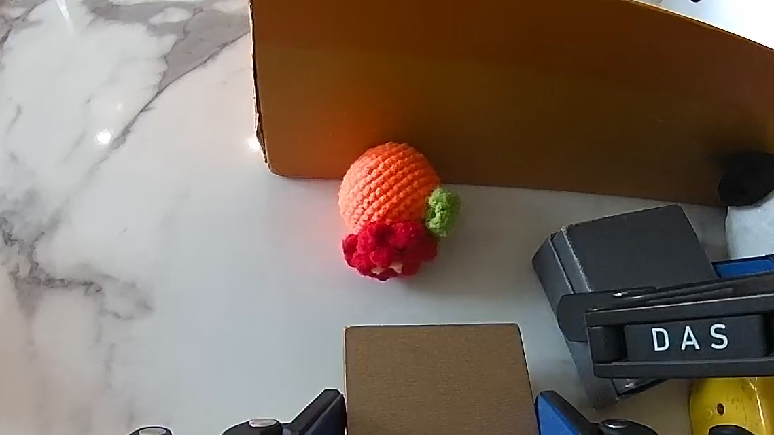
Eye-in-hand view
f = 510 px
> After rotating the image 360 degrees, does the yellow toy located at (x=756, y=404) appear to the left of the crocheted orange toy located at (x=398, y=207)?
no
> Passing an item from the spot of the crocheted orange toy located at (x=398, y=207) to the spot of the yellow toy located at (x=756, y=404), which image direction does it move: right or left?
right
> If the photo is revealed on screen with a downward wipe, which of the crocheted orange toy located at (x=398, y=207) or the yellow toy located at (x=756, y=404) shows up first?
the crocheted orange toy
